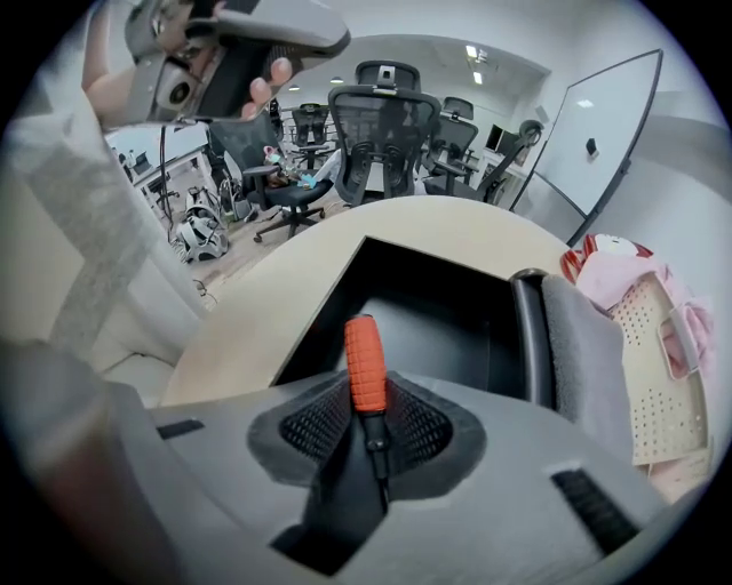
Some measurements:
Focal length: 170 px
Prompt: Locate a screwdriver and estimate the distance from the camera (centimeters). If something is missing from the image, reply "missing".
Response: (366, 366), 10.0 cm

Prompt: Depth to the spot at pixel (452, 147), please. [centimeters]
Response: Maybe 142.4 cm.

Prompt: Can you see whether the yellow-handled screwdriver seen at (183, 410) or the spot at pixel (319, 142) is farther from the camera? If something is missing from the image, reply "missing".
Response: missing

